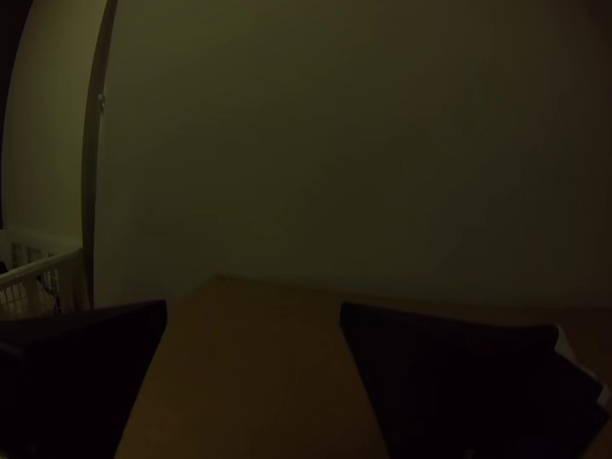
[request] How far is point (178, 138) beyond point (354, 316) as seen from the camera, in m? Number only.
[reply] 0.489
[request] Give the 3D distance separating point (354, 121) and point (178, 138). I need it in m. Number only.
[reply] 0.379
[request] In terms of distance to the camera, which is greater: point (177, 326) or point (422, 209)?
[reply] point (422, 209)
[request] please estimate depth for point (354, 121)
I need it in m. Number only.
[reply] 0.552
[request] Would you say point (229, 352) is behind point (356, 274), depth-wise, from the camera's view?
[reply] no
